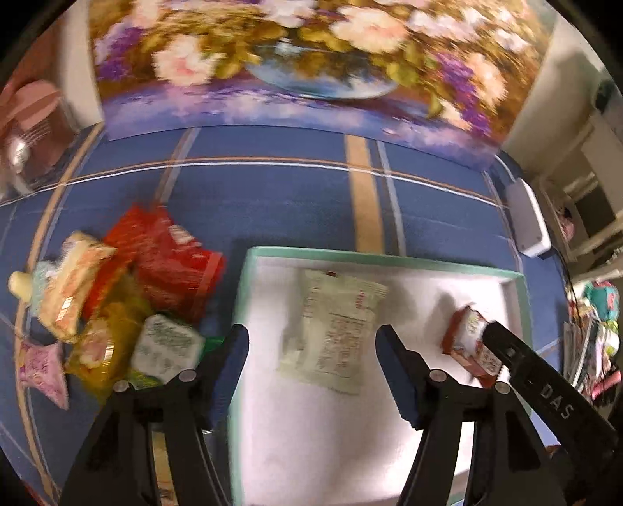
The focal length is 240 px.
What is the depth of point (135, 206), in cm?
18.8
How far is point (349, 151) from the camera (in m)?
0.25
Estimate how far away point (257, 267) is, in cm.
17.9
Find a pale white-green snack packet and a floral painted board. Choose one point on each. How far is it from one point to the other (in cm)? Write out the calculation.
Pale white-green snack packet: pixel (335, 331), depth: about 16.0 cm
Floral painted board: pixel (296, 66), depth: about 19.0 cm
Gap in the image plane: about 26.2 cm
Depth gap = 19.0 - 16.0 = 3.0 cm
Total distance = sqrt(gap in the image plane^2 + depth gap^2) = sqrt(26.2^2 + 3.0^2) = 26.4 cm
